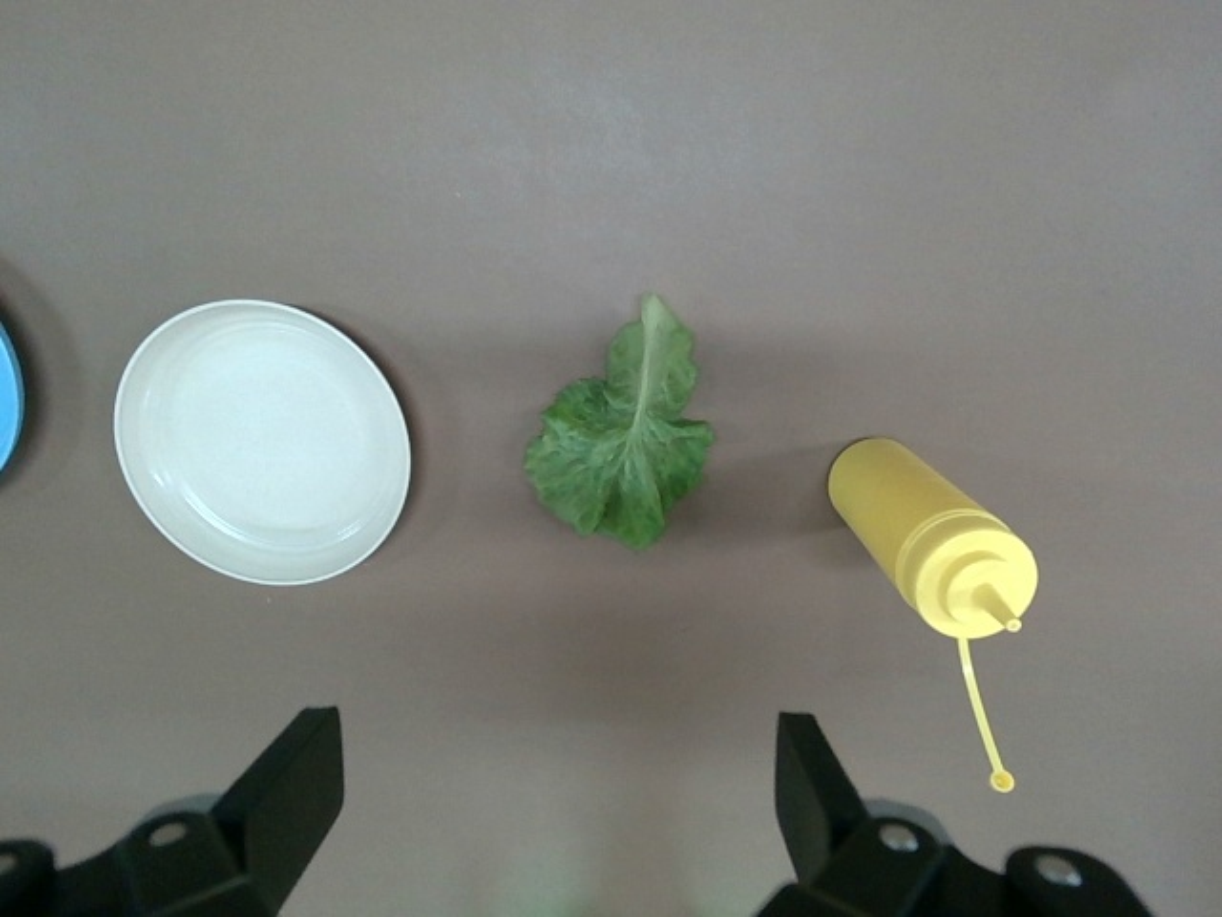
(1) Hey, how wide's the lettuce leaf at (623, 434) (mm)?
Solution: 140 mm
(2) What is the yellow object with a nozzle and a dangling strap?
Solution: It is a plastic squeeze bottle.
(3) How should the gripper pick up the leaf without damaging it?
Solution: Pinch it gently by the stem.
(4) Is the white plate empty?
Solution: Yes, it's empty.
